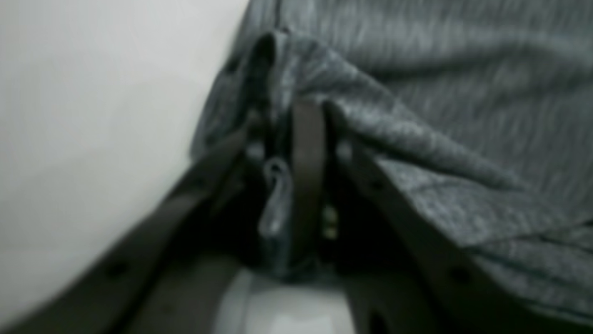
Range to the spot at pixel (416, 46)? About 14.8 cm
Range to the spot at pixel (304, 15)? About 13.7 cm
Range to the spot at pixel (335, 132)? About 10.4 cm
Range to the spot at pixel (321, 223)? About 10.4 cm
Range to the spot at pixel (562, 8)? About 16.5 cm
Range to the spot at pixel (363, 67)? About 14.3 cm
